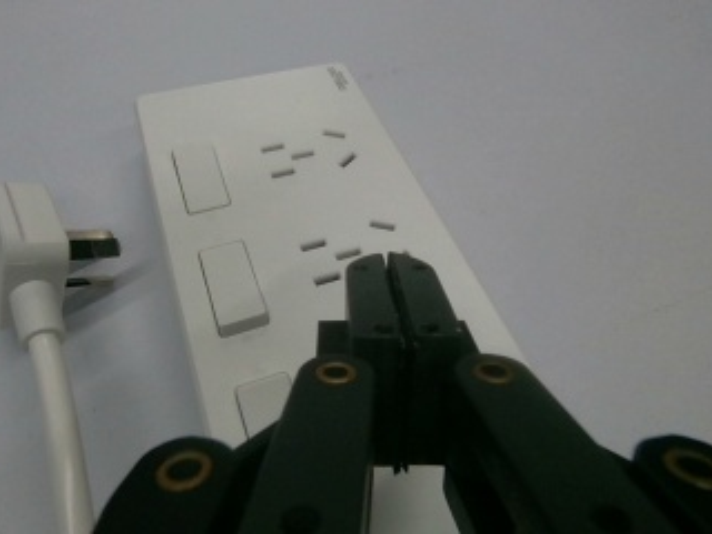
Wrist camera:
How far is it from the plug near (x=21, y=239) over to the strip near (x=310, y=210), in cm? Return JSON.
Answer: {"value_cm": 8.1}
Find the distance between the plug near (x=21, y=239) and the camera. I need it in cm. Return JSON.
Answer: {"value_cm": 12.4}
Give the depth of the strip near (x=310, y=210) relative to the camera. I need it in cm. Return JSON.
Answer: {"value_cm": 15.4}
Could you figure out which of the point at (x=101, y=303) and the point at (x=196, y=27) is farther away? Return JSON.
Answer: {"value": "point at (x=196, y=27)"}
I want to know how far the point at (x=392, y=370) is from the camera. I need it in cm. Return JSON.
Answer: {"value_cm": 7.9}
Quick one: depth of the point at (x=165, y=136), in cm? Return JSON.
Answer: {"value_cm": 16.7}
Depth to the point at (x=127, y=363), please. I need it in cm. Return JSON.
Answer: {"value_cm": 14.6}
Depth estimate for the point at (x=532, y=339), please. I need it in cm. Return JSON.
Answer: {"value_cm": 16.4}
